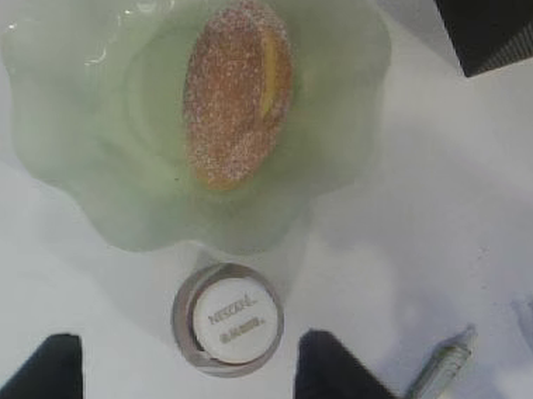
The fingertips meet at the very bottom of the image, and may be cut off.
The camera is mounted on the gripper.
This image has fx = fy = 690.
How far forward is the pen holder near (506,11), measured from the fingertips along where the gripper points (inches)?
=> about 11.2 inches
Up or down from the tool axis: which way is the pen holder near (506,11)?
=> up
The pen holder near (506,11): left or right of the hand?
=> right
